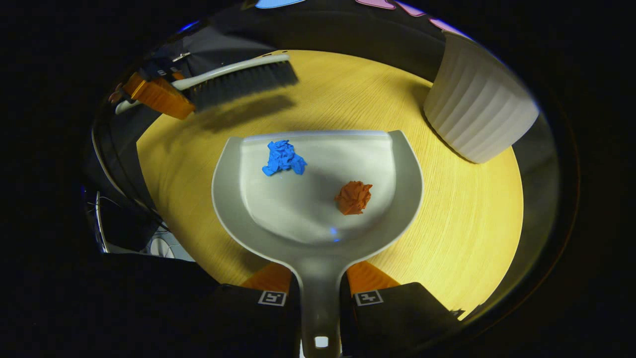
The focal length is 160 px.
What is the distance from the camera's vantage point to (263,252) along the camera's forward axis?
10.7 cm

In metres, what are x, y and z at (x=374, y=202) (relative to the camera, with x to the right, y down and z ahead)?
(0.056, 0.022, 0.151)

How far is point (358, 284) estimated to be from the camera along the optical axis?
81 millimetres

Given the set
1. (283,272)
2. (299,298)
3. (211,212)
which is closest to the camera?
(299,298)

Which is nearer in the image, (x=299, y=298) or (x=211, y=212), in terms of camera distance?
(x=299, y=298)

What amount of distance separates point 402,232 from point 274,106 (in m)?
0.253

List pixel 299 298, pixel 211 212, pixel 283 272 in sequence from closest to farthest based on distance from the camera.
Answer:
pixel 299 298
pixel 283 272
pixel 211 212

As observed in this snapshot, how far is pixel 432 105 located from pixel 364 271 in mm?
267

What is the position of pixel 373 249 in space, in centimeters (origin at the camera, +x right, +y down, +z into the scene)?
(4.2, 5.8, 10.7)

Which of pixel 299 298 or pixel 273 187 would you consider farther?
pixel 273 187

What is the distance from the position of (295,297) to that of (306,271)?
2.9 centimetres

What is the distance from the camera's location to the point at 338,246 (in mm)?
131

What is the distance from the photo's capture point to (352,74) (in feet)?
0.857

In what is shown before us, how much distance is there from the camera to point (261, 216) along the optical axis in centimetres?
15.2

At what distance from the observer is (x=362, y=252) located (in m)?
0.110

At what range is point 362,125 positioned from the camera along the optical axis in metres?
0.201

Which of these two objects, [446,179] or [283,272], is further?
[446,179]

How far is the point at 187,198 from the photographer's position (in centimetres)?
16.4

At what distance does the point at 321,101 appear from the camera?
0.726 ft

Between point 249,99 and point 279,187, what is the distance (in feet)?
0.693

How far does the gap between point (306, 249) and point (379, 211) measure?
0.081 meters

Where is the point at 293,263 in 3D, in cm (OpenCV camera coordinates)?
(-1.9, 6.9, 10.6)

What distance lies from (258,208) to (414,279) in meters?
0.194
